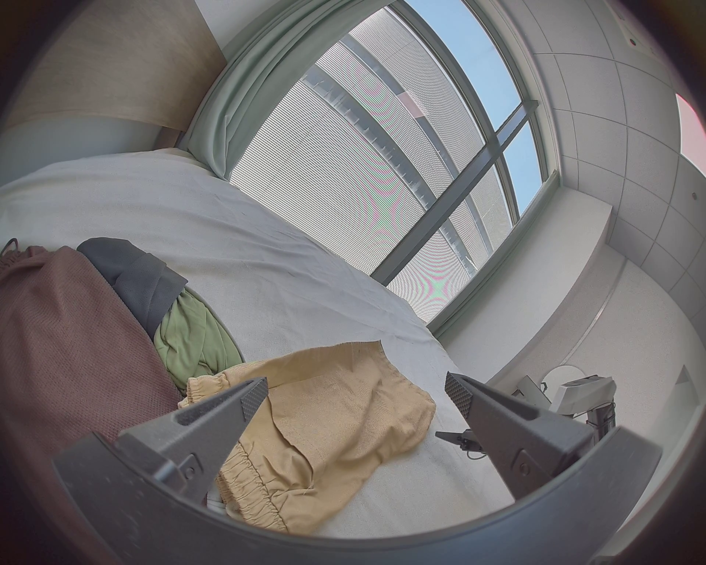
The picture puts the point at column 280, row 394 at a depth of 0.2 m.
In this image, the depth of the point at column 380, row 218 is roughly 1.3 m.
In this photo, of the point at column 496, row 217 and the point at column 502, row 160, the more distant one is the point at column 496, row 217.
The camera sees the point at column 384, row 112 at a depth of 0.9 m.
